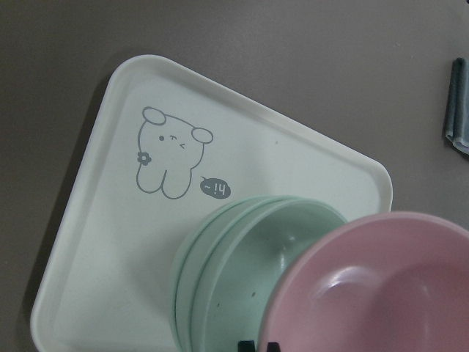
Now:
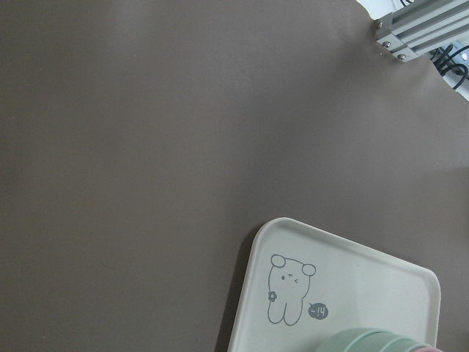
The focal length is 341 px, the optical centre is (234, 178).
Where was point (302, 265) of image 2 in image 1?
[192, 127]
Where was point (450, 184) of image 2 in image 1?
[414, 71]
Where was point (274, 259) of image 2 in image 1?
[148, 113]
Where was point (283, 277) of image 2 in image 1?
[161, 138]
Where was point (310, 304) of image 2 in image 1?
[203, 178]
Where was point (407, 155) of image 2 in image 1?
[355, 24]
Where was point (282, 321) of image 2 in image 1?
[159, 191]
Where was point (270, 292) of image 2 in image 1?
[141, 153]
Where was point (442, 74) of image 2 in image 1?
out of view
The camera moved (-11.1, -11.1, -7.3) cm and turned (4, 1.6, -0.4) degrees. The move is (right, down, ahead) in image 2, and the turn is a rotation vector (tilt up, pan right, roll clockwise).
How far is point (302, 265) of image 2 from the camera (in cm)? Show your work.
Match in image 1: (192, 127)
Lens distortion: small
With the camera's turn undone = (192, 127) rotated by (-4, -1.6, 0.4) degrees = (183, 151)
Disparity in x = 183 − 302 = -119 px
Pixels from centre = 183 − 234 = -51 px
Depth = (focal length × move right − pixels from centre × move ahead) ÷ disparity = (341 × (-11.1) − (-51) × (-7.3)) ÷ (-119) = (-3785.1 − 372.3) ÷ (-119) = -4157.4 ÷ (-119) = 34.9 cm
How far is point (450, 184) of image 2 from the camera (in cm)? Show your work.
Match in image 1: (414, 71)
Lens distortion: small
With the camera's turn undone = (414, 71) rotated by (-4, -1.6, 0.4) degrees = (399, 99)
Disparity in y = 99 − 184 = -85 px
Pixels from centre = 99 − 178 = -79 px
Depth = (focal length × move down − pixels from centre × move ahead) ÷ disparity = (341 × (-11.1) − (-79) × (-7.3)) ÷ (-85) = (-3785.1 − 576.7) ÷ (-85) = -4361.8 ÷ (-85) = 51.3 cm
